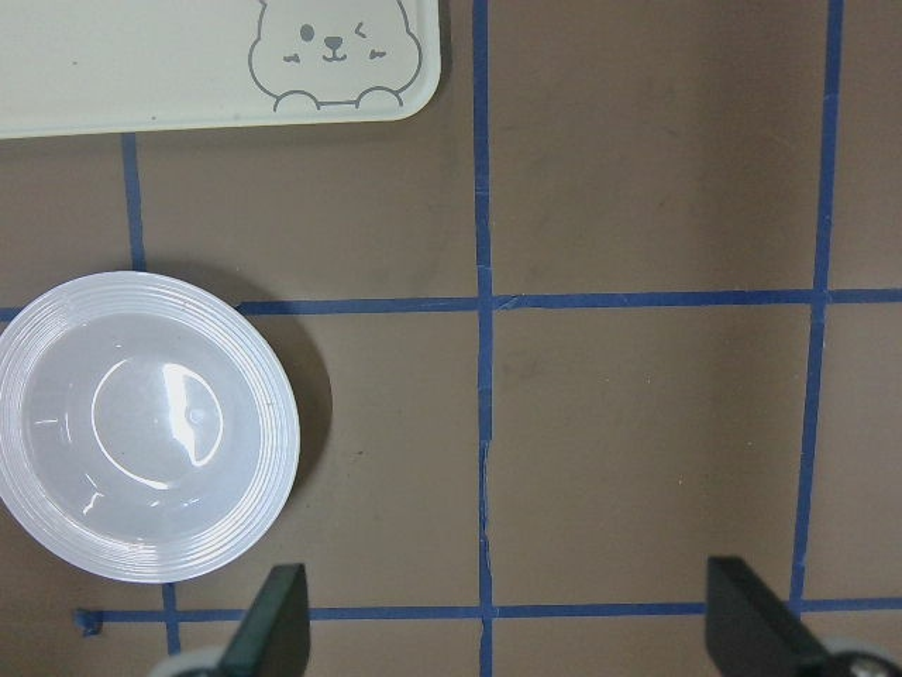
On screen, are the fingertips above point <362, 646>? Yes.
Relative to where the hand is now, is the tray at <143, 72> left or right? Pretty sure it's left.
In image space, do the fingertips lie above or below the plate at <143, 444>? The fingertips appear below the plate at <143, 444> in the photo.
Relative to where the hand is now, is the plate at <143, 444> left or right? Pretty sure it's left.
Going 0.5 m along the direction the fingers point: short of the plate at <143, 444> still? No
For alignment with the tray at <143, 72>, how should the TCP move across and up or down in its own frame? It's 8.8 in to the left and 8.1 in up.
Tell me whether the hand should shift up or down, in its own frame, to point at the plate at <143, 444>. It's down in the gripper's frame.
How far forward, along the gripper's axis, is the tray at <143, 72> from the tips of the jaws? I'd say 12.1 in.
